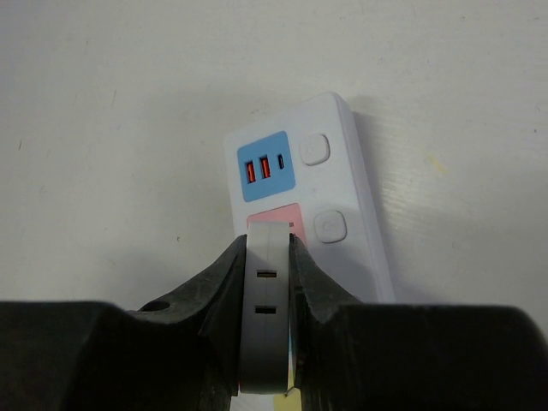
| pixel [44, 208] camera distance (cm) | 34.5 |
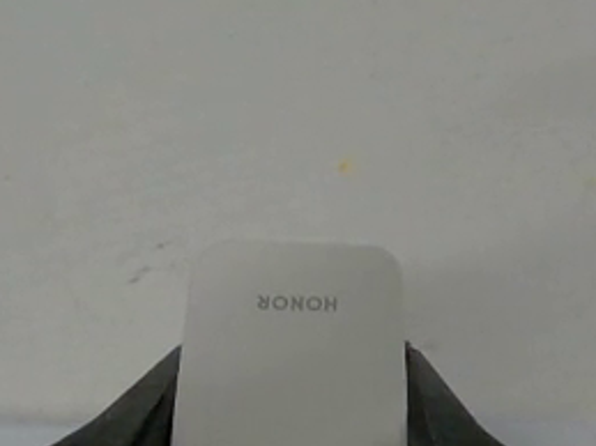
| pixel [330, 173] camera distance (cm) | 21.0 |
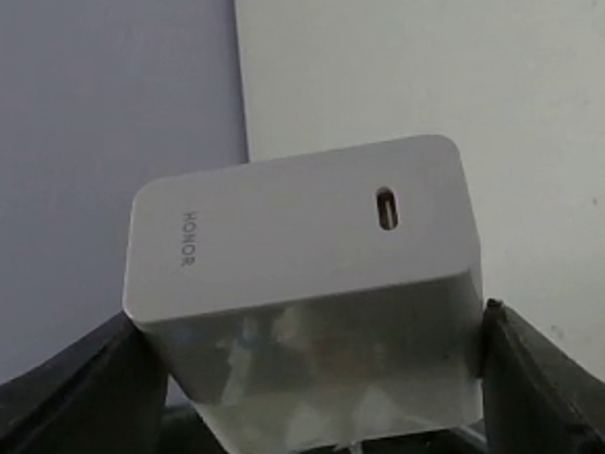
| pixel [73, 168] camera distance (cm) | 70.2 |
